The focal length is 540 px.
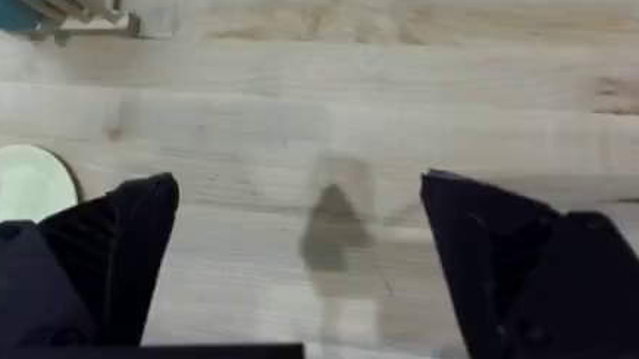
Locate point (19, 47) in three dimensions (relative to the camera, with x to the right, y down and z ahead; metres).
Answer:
(-0.268, -0.117, 0.462)

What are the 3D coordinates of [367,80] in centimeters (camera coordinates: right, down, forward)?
(3.7, -7.6, 41.0)

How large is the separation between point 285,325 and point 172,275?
9.8cm

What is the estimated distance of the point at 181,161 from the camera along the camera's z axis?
1.409 ft

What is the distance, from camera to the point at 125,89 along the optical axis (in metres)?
0.442

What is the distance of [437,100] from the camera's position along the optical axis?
15.79 inches

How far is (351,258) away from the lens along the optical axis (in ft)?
1.323

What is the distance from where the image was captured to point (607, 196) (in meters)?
0.379

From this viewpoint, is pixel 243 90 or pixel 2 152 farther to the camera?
pixel 2 152

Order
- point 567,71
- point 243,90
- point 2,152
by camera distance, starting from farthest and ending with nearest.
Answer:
1. point 2,152
2. point 243,90
3. point 567,71

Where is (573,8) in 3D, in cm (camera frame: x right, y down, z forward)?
(18.4, -12.4, 39.1)

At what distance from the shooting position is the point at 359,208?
1.327 feet

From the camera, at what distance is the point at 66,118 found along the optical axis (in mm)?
448

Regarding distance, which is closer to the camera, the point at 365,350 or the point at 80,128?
the point at 365,350

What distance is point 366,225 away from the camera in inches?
15.87

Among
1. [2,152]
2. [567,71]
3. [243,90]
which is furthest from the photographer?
[2,152]

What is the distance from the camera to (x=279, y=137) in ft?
1.372

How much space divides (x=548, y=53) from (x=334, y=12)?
0.161 meters

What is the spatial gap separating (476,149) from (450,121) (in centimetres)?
2.8

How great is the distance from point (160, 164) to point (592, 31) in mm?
340

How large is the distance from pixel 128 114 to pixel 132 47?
2.25 inches

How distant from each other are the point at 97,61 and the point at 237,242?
198 millimetres
